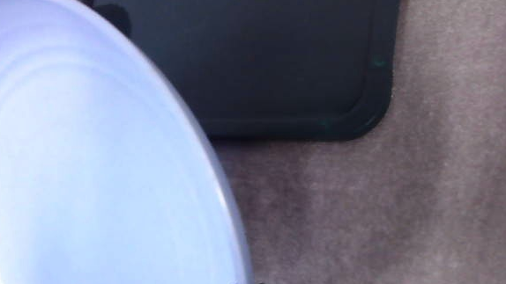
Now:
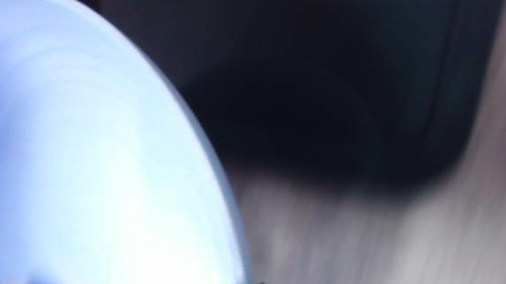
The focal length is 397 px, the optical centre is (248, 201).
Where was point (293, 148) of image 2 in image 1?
[284, 102]
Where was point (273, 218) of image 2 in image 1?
[268, 157]
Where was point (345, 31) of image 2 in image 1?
[318, 24]
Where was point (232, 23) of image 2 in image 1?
[243, 30]
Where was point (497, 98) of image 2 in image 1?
[413, 48]
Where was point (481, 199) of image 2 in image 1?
[411, 110]
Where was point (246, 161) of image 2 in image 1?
[249, 118]
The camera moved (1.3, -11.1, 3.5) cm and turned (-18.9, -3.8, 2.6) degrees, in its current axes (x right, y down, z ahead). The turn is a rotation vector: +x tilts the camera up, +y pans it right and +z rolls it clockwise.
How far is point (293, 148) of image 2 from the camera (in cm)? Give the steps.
Match in image 1: (284, 102)
Lens distortion: small
With the camera's turn undone = (284, 102) rotated by (18.9, 3.8, -2.6) degrees = (310, -60)
Shift in y = -60 - 148 = -208 px
Pixels from centre = -60 - 201 = -261 px
Depth = (focal length × move down - pixels from centre × move ahead) / shift = (397 × (-11.1) - (-261) × 3.5) / (-208) = (-4406.7 - (-913.5)) / (-208) = -3493.2 / (-208) = 16.8 cm
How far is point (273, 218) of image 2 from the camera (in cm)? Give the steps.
Match in image 1: (268, 157)
Lens distortion: small
With the camera's turn undone = (268, 157) rotated by (18.9, 3.8, -2.6) degrees = (293, 12)
Shift in y = 12 - 218 = -206 px
Pixels from centre = 12 - 201 = -189 px
Depth = (focal length × move down - pixels from centre × move ahead) / shift = (397 × (-11.1) - (-189) × 3.5) / (-206) = (-4406.7 - (-661.5)) / (-206) = -3745.2 / (-206) = 18.2 cm
